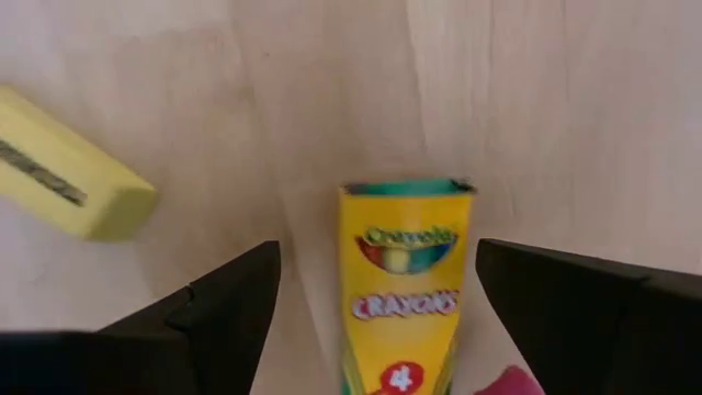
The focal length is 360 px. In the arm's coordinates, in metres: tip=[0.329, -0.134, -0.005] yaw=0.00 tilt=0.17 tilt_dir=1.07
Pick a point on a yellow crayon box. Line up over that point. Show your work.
Yellow crayon box: pixel (405, 288)
Where the gripper would land: (384, 256)
Offset right in the image ≈ 0.003 m
Offset up in the image ≈ -0.003 m
Image right, in the arm's axes = (cos(yaw), sin(yaw)) = (cos(0.00), sin(0.00)) = (1.000, 0.000)
Image up, in the arm's axes = (-sin(yaw), cos(yaw)) = (0.000, 1.000)
Move = offset right × image right + offset up × image up = 0.003 × (1.000, 0.000) + (-0.003) × (0.000, 1.000) = (0.003, -0.003) m
Goal = tip + move = (0.329, -0.134) + (0.003, -0.003) = (0.332, -0.137) m
Distance to move = √(0.003² + (-0.003)²) = 0.004 m
Lined up to begin with (within 0.02 m)? 0.004 < 0.02, so yes
